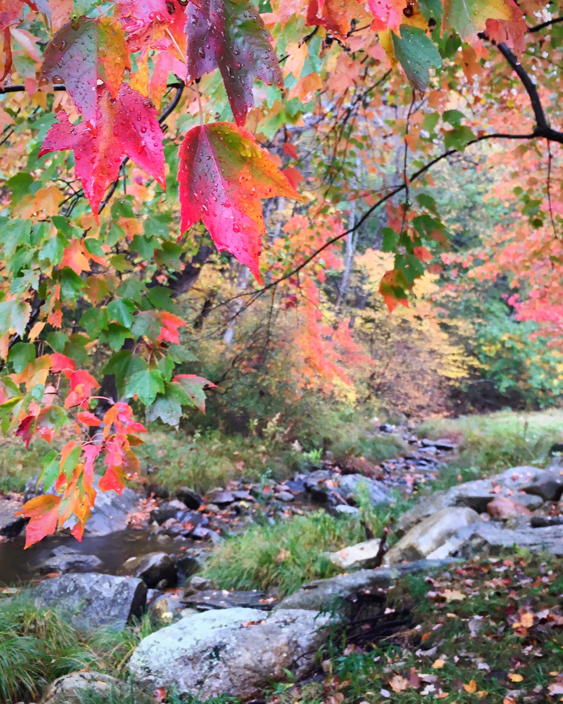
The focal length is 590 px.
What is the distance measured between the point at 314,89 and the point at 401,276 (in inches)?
30.8

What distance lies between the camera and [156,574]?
6.15 metres

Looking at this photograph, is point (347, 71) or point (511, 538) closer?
point (347, 71)

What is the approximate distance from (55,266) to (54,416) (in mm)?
460

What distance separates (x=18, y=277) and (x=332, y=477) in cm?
914

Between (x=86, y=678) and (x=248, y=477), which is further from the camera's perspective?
(x=248, y=477)

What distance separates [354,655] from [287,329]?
870 cm

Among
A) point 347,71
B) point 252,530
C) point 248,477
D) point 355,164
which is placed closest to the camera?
point 347,71

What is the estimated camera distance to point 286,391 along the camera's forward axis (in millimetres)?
11406

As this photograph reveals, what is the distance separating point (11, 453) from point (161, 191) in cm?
732

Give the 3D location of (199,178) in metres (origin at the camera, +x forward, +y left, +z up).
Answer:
(0.80, 0.11, 0.23)

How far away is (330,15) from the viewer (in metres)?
1.24

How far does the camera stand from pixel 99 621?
181 inches

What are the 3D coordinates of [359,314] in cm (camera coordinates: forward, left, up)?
(1634, -218, 104)

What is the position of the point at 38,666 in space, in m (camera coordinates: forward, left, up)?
(3.76, 1.53, -1.99)

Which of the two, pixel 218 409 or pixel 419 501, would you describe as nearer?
pixel 419 501

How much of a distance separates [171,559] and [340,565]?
2033mm

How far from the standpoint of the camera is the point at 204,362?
10807mm

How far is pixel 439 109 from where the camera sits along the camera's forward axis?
5.53 metres

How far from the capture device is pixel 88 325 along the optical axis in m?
1.98

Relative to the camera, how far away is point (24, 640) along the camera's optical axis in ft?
12.4

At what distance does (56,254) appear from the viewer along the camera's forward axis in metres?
1.77

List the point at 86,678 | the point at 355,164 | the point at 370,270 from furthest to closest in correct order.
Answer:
the point at 370,270, the point at 355,164, the point at 86,678
